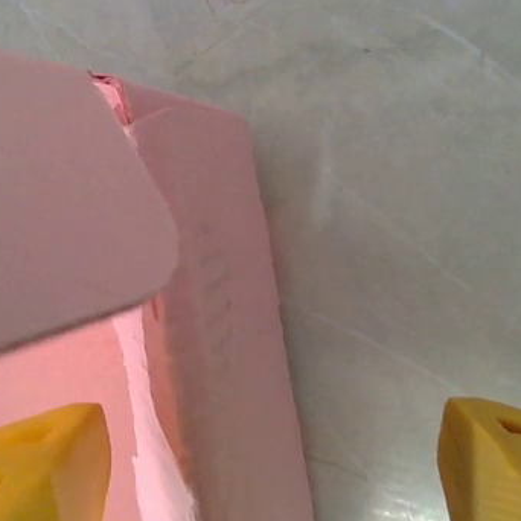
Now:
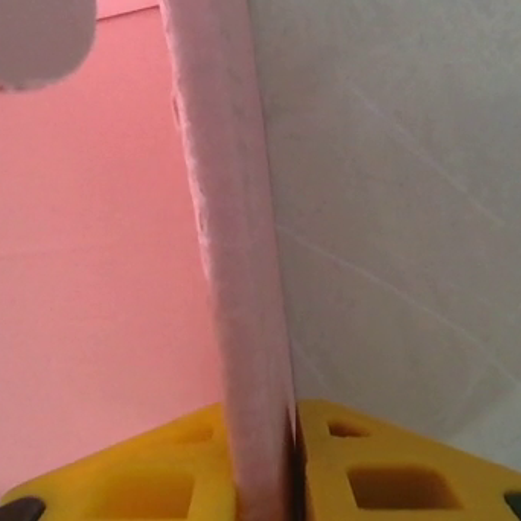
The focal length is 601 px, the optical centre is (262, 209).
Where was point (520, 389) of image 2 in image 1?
hidden
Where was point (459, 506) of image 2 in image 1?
on the gripper
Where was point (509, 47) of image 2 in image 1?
[463, 141]
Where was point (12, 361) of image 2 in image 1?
hidden
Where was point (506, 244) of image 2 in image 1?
[475, 307]
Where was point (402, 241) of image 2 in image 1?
[388, 307]
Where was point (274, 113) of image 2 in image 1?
[274, 204]
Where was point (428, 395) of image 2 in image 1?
[421, 437]
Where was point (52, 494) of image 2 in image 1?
on the gripper
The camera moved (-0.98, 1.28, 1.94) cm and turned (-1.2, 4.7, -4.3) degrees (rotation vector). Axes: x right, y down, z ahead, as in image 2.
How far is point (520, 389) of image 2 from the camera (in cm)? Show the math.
In image 1: hidden, so can't triangulate
Estimated depth ~ 9.6 cm
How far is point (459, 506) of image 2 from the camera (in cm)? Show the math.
In image 1: it moves with the camera, so can't triangulate
Estimated depth ~ 6.2 cm
